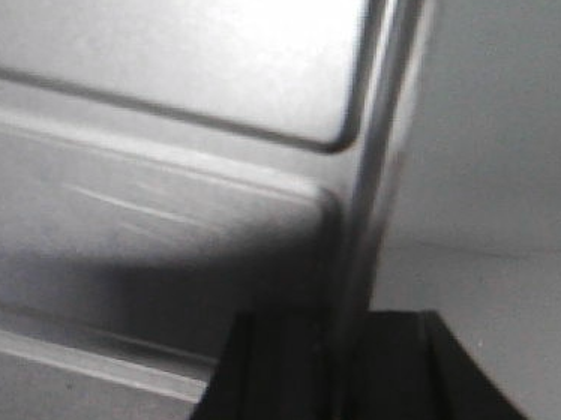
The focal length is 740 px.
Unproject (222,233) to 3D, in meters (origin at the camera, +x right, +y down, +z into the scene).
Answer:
(-0.009, 0.004, 0.119)

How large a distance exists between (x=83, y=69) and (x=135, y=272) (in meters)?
0.036

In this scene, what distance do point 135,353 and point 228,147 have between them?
0.045 m

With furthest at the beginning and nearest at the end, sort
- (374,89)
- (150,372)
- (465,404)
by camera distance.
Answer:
(150,372) → (374,89) → (465,404)

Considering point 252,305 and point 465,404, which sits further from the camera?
point 252,305

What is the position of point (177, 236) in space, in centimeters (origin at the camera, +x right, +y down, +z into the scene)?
(-1.6, 0.4, 12.1)

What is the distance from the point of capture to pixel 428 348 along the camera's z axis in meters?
0.101

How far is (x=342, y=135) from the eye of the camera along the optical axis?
0.111 metres

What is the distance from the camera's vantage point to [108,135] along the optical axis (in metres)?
0.117

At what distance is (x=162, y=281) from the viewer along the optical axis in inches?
5.08

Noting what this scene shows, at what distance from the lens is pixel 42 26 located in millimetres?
112

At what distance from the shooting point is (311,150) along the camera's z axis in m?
0.112

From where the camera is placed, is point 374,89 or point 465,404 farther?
point 374,89

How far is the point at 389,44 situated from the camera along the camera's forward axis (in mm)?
105

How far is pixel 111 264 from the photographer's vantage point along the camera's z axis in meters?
0.128

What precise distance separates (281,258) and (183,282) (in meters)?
0.020

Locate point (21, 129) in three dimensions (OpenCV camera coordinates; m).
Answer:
(-0.041, -0.013, 0.119)

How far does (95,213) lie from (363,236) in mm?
44

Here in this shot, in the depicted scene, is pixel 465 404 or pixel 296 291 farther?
pixel 296 291

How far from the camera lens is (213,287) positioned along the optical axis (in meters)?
0.128

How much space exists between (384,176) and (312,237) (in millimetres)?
15

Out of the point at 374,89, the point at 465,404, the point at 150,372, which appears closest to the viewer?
the point at 465,404

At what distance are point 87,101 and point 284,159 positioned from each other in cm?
3.1
